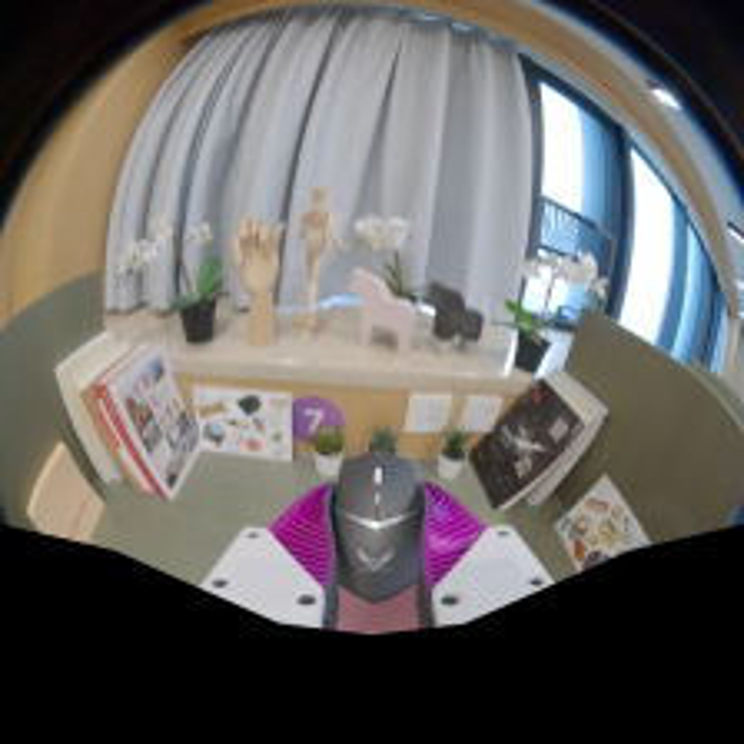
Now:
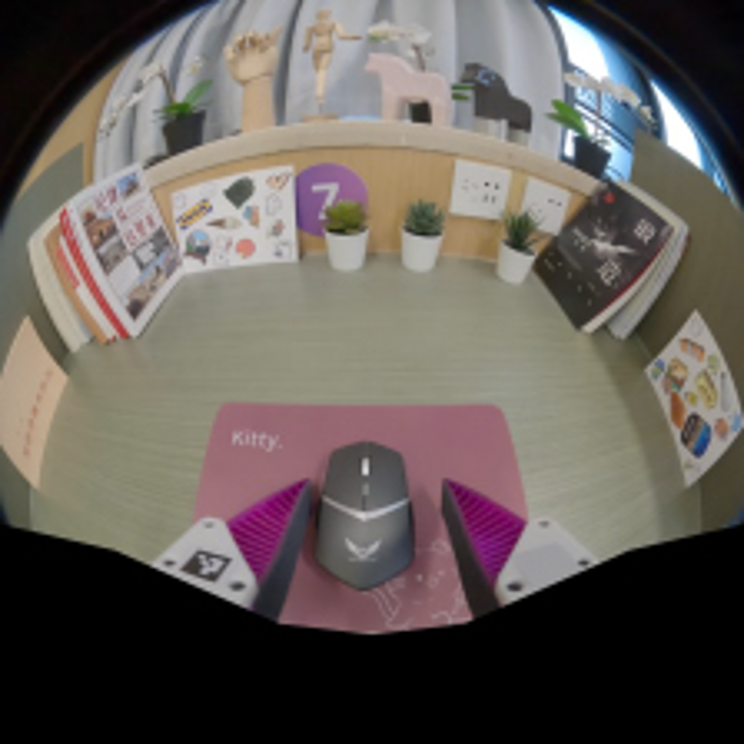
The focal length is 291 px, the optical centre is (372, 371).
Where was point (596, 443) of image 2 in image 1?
hidden
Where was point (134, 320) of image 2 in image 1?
[170, 488]
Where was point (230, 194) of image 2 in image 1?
[242, 403]
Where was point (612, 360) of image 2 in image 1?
[521, 527]
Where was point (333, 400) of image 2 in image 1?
hidden
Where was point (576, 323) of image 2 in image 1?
[494, 504]
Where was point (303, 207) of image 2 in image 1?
[297, 424]
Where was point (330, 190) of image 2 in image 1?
[317, 415]
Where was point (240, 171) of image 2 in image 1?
[250, 387]
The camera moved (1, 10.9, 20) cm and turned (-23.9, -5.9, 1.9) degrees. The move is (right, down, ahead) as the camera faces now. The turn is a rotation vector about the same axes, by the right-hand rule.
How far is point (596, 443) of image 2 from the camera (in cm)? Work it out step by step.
Same point in image 1: hidden, so can't triangulate
Depth by eye ≈ 22.6 cm
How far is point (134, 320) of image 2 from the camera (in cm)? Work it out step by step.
Same point in image 1: (170, 488)
Lens distortion: too large to triangulate
Depth by eye ≈ 29.4 cm
